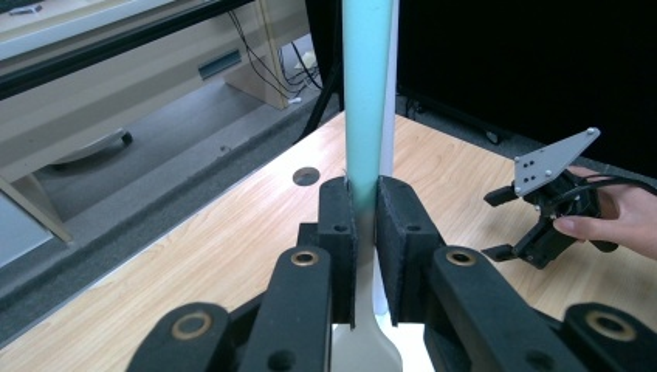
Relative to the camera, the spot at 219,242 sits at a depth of 52 cm.
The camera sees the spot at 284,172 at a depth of 61 cm.
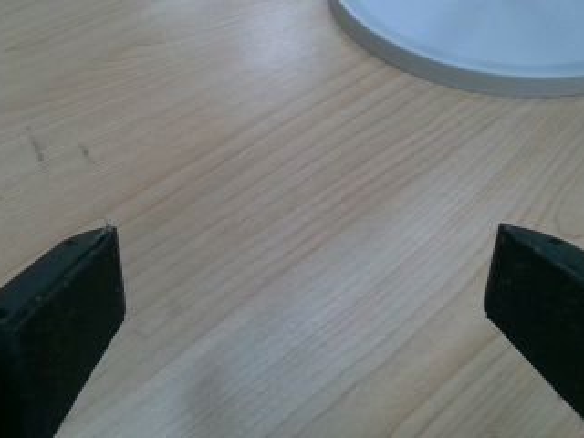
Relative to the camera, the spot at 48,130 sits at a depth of 21 cm.
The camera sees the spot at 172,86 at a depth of 22 cm.
